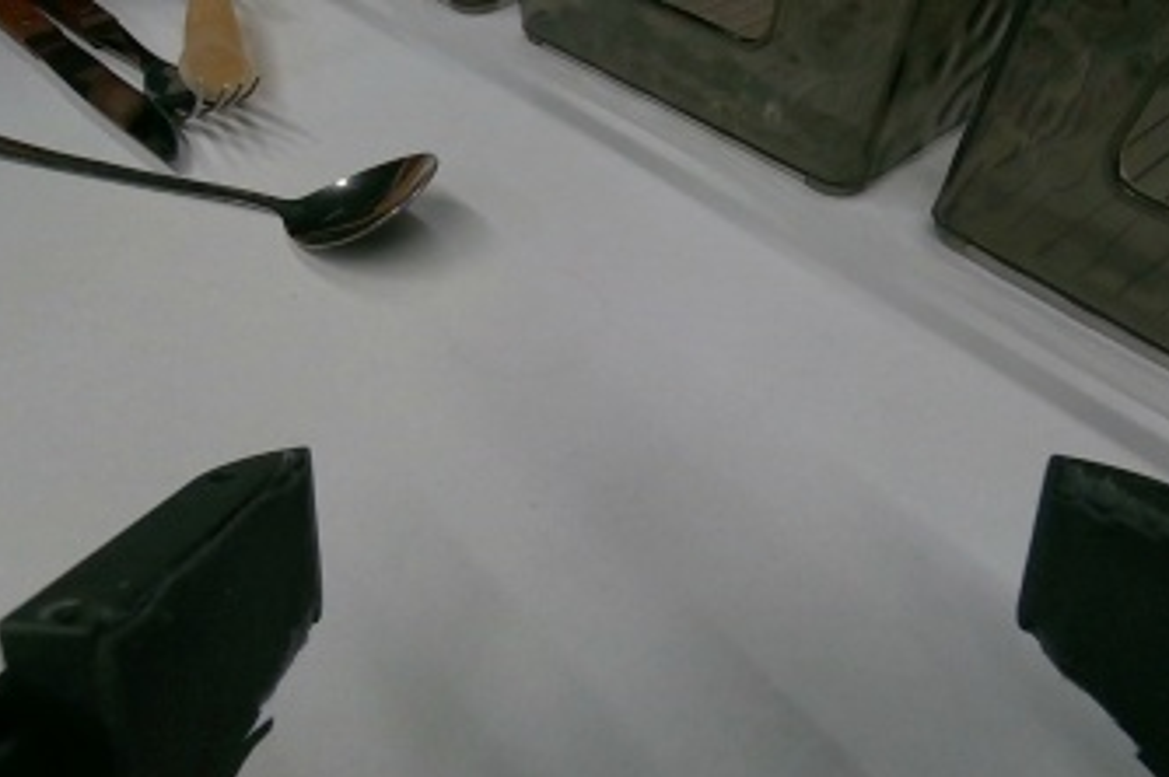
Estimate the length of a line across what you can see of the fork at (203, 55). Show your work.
Physical span ≈ 2.1 cm
Opposite edges: (180, 64), (242, 42)
Apparent span = sqrt((242 - 180)^2 + (64 - 42)^2) = 66 px
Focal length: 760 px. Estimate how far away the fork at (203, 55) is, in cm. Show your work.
Depth = focal length * physical span / apparent span = 760 * 2.1 / 66 = 24.2 cm
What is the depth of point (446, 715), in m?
0.125
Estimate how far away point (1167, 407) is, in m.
0.166
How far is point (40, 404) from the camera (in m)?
0.169
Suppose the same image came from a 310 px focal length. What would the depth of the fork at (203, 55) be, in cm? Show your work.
Depth = focal length * physical span / apparent span = 310 * 2.1 / 66 = 9.9 cm
